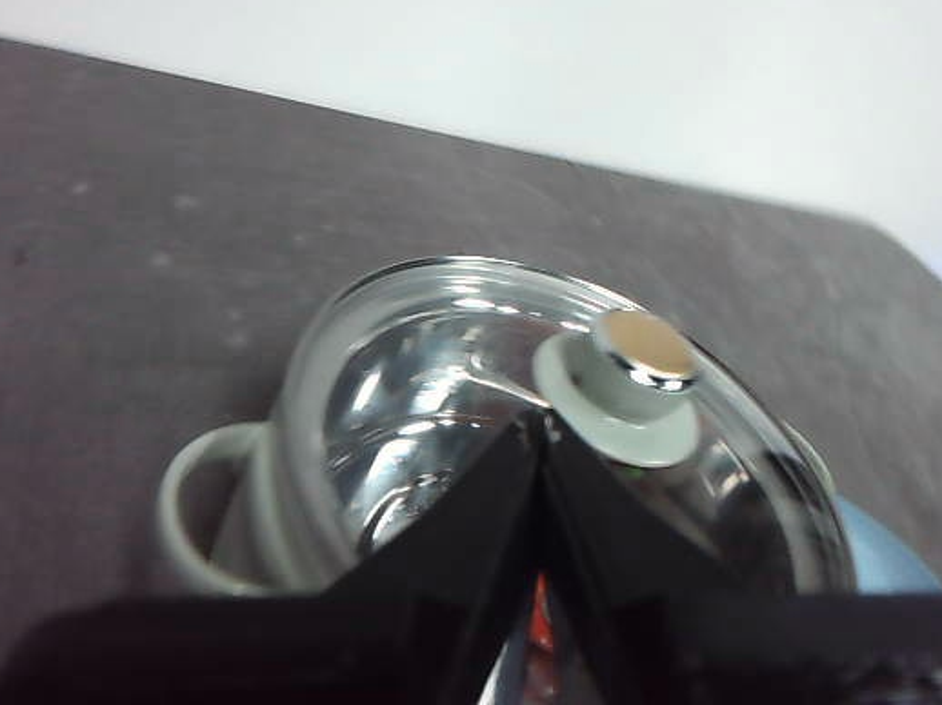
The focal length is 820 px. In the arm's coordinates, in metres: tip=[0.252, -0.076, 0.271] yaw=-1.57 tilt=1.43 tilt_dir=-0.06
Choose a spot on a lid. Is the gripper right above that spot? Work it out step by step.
Lid: pixel (490, 398)
Going straight down, the gripper lands: below the image
Offset right in the image ≈ 0.042 m
Offset up in the image ≈ 0.224 m
Image right, in the arm's axes = (cos(yaw), sin(yaw)) = (cos(-1.57), sin(-1.57)) = (0.001, -1.000)
Image up, in the arm's axes = (-sin(yaw), cos(yaw)) = (1.000, 0.001)
Move = offset right × image right + offset up × image up = 0.042 × (0.001, -1.000) + 0.224 × (1.000, 0.001) = (0.224, -0.042) m
Goal = tip + move = (0.252, -0.076) + (0.224, -0.042) = (0.476, -0.118) m
Length of the move = √(0.224² + (-0.042)²) = 0.228 m
Lined up (within 0.02 m)? 0.228 ≥ 0.02, so no
